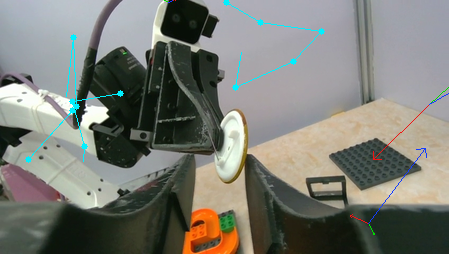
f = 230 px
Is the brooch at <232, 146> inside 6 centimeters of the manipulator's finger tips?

Yes

